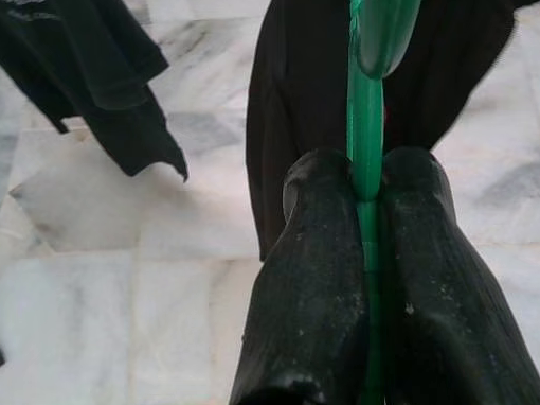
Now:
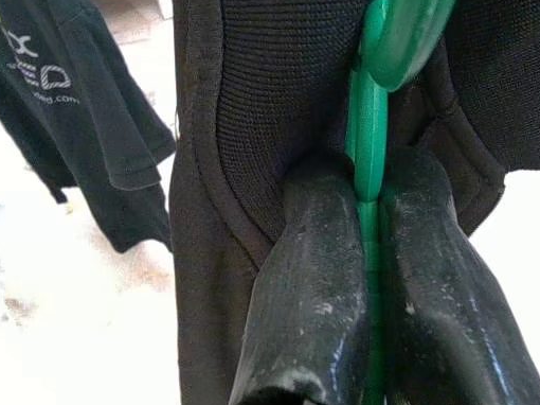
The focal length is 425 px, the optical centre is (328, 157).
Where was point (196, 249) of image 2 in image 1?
moved
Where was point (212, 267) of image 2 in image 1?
moved
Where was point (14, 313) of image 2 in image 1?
[45, 236]
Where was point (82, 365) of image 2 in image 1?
[115, 279]
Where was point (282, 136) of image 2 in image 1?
moved
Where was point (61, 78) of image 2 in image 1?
out of view
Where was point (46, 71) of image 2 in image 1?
out of view
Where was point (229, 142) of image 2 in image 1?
moved
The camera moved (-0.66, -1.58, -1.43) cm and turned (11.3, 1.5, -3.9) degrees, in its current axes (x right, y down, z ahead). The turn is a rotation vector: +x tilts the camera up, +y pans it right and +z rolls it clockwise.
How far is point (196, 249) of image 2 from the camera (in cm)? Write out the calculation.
Match in image 1: it moved, so can't triangulate
Depth ≈ 11.6 cm
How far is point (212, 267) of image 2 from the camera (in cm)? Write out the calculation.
Match in image 1: it moved, so can't triangulate
Depth ≈ 11.9 cm
